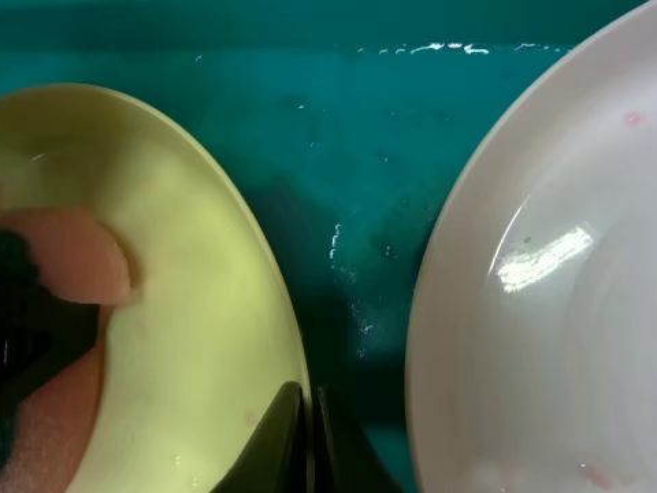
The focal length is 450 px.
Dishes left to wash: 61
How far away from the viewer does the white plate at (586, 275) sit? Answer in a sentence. The picture puts the white plate at (586, 275) at a depth of 111 mm.
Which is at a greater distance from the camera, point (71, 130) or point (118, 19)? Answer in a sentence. In terms of distance to the camera, between point (71, 130) and point (118, 19) the larger belongs to point (118, 19).
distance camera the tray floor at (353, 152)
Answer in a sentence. The picture puts the tray floor at (353, 152) at a depth of 133 mm.
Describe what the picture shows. A yellow dish and a shiny white dish sit side by side on a wet teal surface, with dark gripper tips at the bottom and a pinkish-orange and black object at the left edge.
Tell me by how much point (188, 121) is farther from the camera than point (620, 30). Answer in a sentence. From the viewpoint, point (188, 121) is farther than point (620, 30) by approximately 44 mm.
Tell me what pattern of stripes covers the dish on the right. It has no stripes; it's plain.
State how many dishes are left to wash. There are 61 dishes left to wash.
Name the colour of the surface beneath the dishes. Teal
